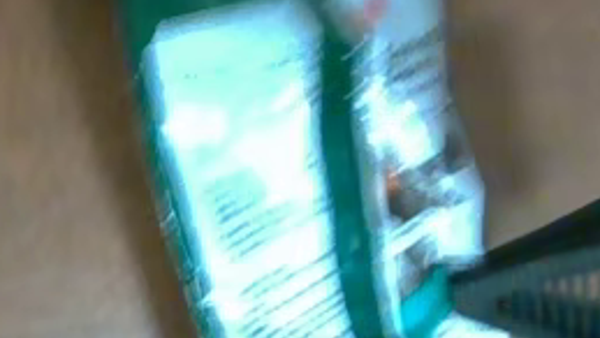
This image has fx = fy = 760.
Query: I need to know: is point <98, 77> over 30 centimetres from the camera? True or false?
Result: False
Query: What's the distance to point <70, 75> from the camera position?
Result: 0.216 metres
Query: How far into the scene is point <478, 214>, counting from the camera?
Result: 0.311 metres
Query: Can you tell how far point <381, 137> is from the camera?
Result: 0.273 metres
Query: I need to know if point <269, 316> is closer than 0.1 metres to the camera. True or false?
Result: False
